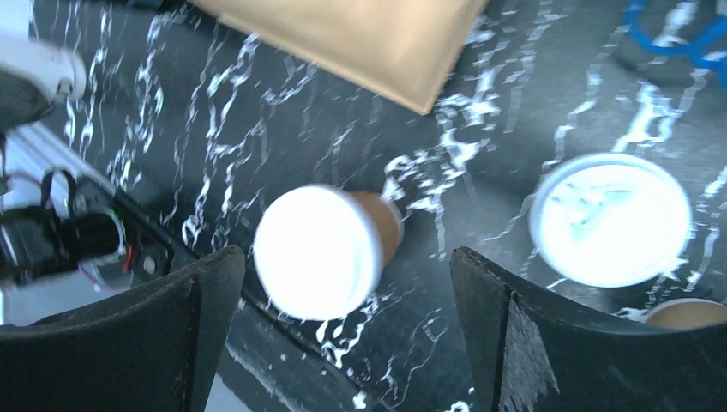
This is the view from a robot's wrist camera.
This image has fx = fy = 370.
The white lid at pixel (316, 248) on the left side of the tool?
yes
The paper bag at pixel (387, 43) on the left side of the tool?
no
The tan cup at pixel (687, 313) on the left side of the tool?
no
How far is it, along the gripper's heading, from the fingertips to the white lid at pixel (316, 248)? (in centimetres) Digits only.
4.9
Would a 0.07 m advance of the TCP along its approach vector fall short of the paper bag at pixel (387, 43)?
yes
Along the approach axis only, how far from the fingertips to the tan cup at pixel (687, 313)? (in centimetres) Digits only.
0.7
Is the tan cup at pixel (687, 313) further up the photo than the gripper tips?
no
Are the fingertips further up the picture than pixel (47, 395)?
yes
